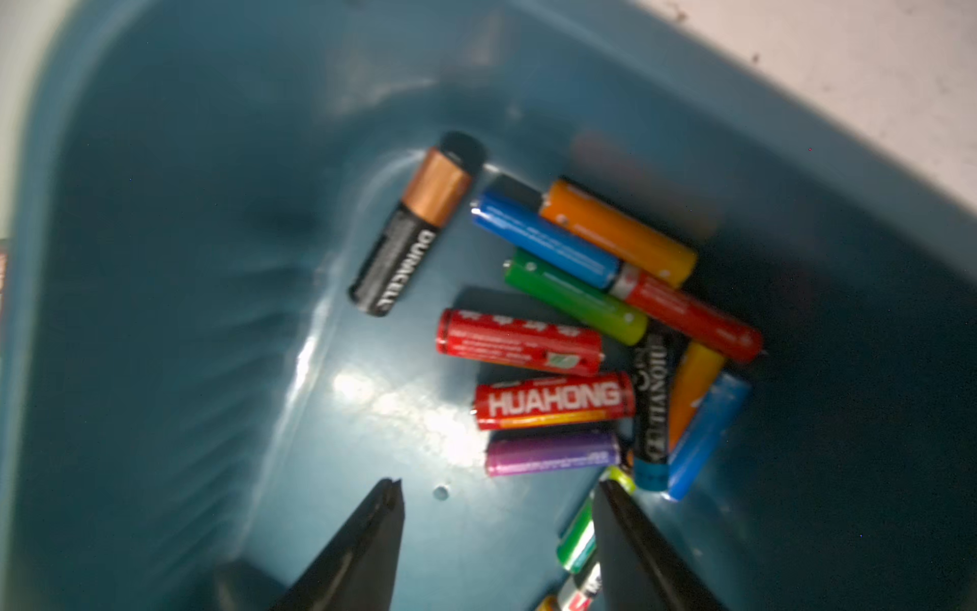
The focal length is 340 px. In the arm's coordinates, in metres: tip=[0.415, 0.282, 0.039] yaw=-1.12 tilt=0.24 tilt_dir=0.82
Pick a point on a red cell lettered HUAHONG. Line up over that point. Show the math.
Red cell lettered HUAHONG: pixel (551, 399)
Spot straight below the gripper: (495, 456)
Error right in the image ≈ 0.016 m
Error up in the image ≈ 0.022 m
Image right, in the arm's axes = (cos(yaw), sin(yaw)) = (cos(-1.12), sin(-1.12)) = (0.436, -0.900)
Image up, in the arm's axes = (-sin(yaw), cos(yaw)) = (0.900, 0.436)
Move = error right × image right + error up × image up = 0.016 × (0.436, -0.900) + 0.022 × (0.900, 0.436) = (0.027, -0.005) m
New position = tip + move = (0.415, 0.282) + (0.027, -0.005) = (0.442, 0.277) m
Length of the move = √(0.027² + (-0.005)²) = 0.027 m
Lined up to begin with (within 0.02 m)? 0.027 ≥ 0.02, so no
